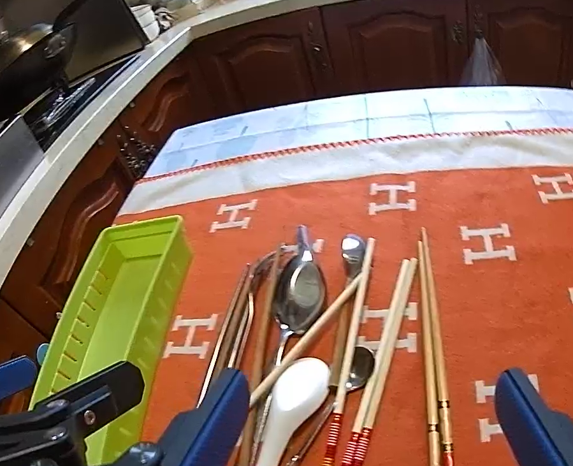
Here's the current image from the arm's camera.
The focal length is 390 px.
[INFO] closest to lens, the point at column 545, row 178 or the point at column 440, row 117: The point at column 545, row 178.
[INFO] measured depth of the large metal spoon at column 300, row 292: 30.9 cm.
[INFO] white ceramic spoon position in the image: column 285, row 410
[INFO] the point at column 296, row 203 z-depth: 41.7 cm.
